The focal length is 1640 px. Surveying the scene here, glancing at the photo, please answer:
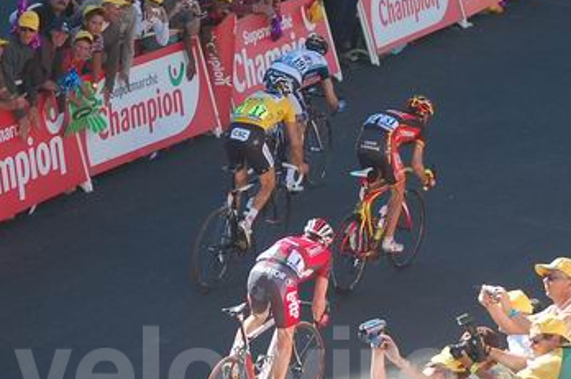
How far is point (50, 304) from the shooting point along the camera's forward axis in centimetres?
1328

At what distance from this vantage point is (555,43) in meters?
20.7

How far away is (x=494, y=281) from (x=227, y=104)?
4355 millimetres

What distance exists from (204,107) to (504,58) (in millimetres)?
4653

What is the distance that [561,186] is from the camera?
16.3 m

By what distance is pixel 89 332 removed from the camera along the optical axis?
12830 mm

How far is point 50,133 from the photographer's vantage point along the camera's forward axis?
49.8 ft

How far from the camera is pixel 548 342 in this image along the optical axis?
386 inches

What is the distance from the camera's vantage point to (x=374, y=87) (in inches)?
741

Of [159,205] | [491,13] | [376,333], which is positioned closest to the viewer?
[376,333]

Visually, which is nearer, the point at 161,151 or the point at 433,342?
the point at 433,342

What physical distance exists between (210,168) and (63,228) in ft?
6.82

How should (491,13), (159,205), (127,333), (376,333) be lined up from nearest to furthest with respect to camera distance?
(376,333)
(127,333)
(159,205)
(491,13)

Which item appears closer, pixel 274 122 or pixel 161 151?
pixel 274 122

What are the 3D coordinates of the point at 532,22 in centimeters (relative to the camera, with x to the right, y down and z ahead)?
(324, -219, 2144)

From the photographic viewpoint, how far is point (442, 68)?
64.2 feet

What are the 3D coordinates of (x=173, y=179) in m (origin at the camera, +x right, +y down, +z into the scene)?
(-1.10, -0.10, 16.09)

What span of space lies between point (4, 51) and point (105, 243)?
196 centimetres

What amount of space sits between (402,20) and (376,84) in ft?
4.77

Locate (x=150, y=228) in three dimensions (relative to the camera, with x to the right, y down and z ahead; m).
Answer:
(-1.23, 0.36, 14.92)

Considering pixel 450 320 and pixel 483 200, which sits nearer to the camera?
pixel 450 320

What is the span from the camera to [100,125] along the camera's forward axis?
15711 millimetres

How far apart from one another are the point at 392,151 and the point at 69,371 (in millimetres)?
3341
